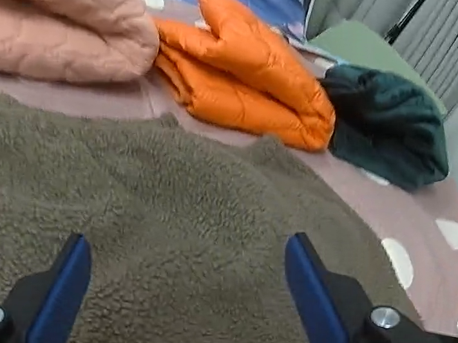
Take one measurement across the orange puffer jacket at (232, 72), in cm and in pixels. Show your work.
Physical span: about 25.0 cm
Edges: (178, 21), (315, 151)
Apparent span = sqrt((315 - 178)^2 + (151 - 21)^2) = 189 px
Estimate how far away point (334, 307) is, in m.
0.08
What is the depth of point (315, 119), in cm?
50.9
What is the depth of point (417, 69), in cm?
127.7
